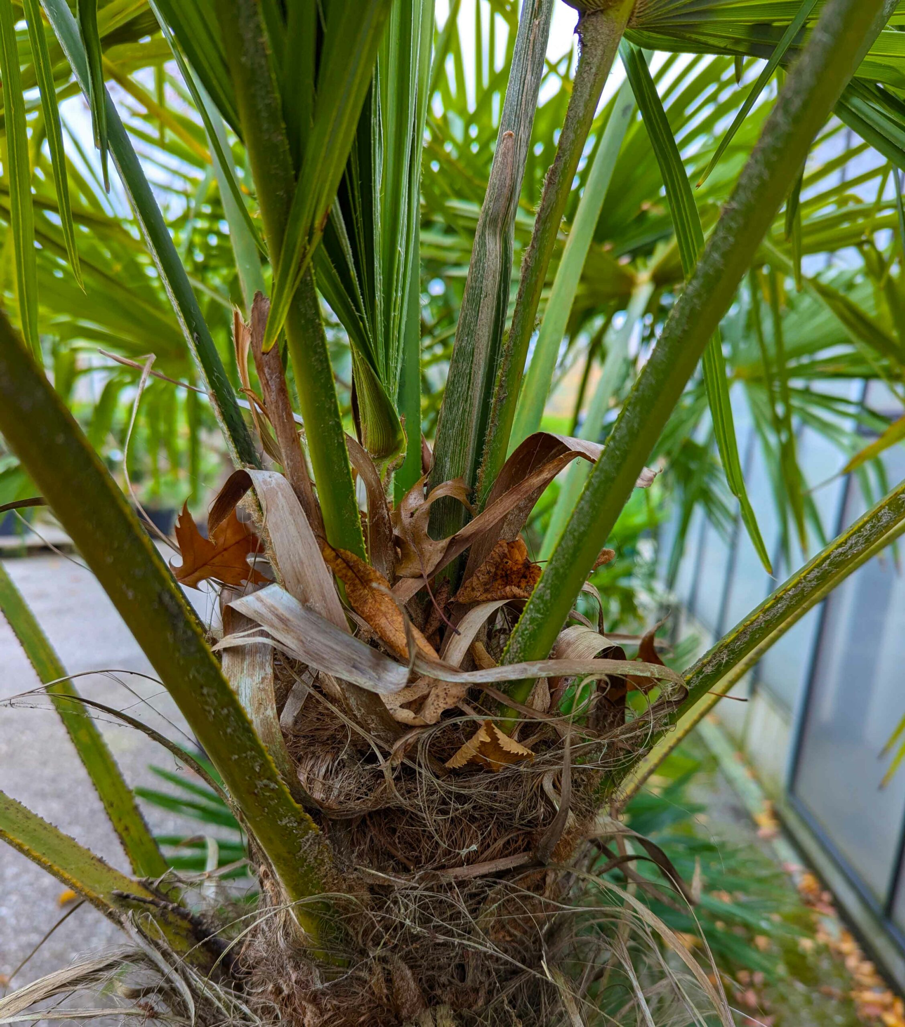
the point at (460, 412) or the point at (290, 638) in front - the point at (290, 638)
the curled dry leaf at (494, 512) depth - 21 inches
the dead leaf fragment at (375, 601) camera depth - 20 inches
measured depth of the point at (111, 532) - 16 inches
sensor-to-point at (306, 333) distance - 18 inches
the dead leaf fragment at (375, 601) ↔ the point at (290, 638) distance - 2 inches
